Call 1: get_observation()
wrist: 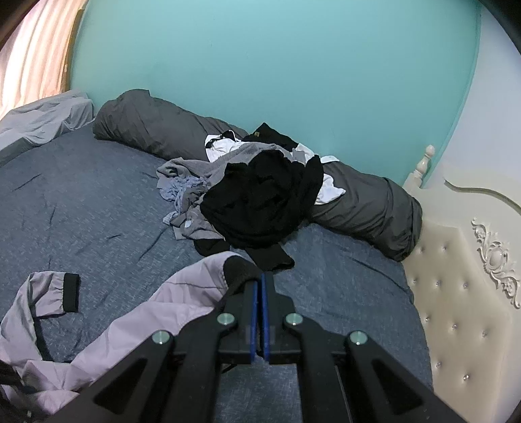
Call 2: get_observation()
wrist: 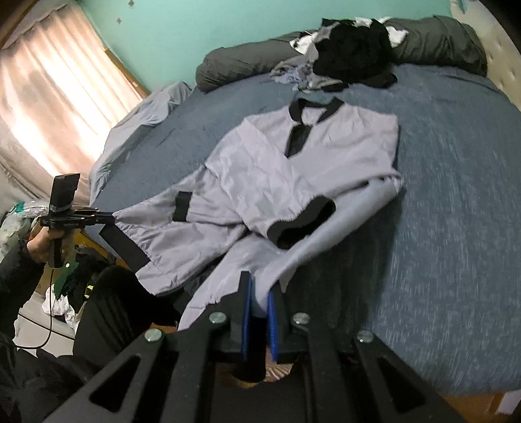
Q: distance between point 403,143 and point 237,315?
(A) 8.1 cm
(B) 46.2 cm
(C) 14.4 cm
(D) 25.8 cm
(B) 46.2 cm
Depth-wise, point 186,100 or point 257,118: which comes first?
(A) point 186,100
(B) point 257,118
(B) point 257,118
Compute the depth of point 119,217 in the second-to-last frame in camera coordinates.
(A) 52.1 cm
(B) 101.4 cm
(A) 52.1 cm
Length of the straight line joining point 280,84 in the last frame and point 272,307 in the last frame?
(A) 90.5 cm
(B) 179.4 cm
(A) 90.5 cm
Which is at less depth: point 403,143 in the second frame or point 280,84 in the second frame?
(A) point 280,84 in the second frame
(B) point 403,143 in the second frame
(B) point 403,143 in the second frame
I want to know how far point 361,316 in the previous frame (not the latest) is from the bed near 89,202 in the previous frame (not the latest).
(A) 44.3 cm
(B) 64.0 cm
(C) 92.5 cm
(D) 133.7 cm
(C) 92.5 cm
